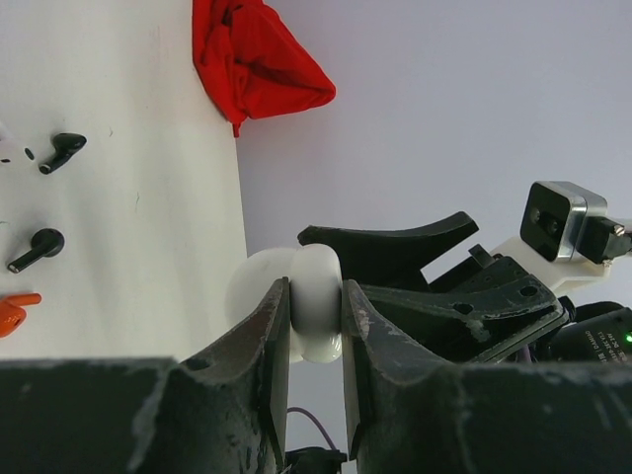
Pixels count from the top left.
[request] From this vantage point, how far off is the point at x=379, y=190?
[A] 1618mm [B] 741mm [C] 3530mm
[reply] B
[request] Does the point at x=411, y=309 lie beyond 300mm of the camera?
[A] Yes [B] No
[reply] B
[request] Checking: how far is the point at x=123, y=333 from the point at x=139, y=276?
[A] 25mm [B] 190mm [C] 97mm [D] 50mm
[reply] D
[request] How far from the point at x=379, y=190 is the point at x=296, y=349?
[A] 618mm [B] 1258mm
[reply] A
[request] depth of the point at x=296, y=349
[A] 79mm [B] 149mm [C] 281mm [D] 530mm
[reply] B
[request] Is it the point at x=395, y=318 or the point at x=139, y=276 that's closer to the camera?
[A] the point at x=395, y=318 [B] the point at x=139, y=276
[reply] A
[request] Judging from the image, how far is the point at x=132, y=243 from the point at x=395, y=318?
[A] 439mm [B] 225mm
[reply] B
